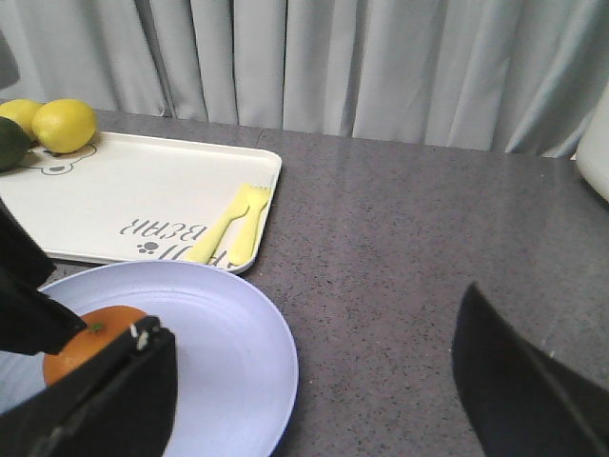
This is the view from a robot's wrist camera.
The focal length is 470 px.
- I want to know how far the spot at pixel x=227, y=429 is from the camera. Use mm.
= 309
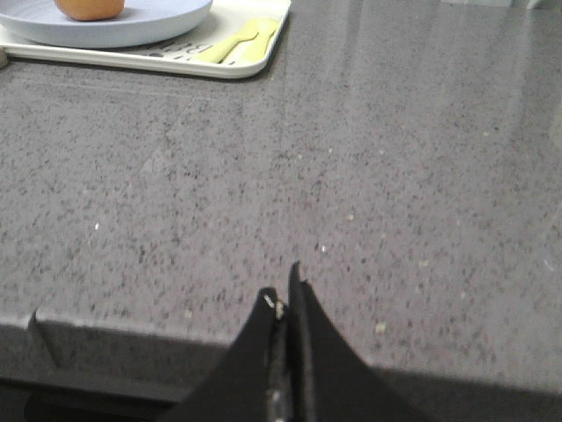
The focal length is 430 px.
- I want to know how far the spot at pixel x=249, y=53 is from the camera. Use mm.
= 403
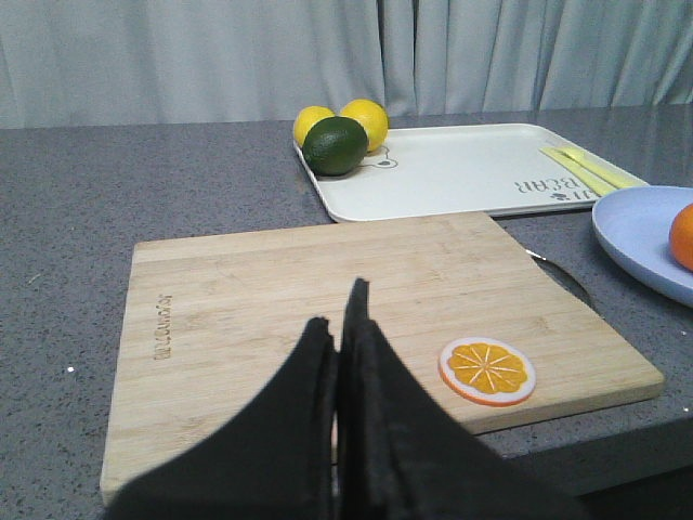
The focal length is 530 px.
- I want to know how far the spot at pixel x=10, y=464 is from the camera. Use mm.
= 282
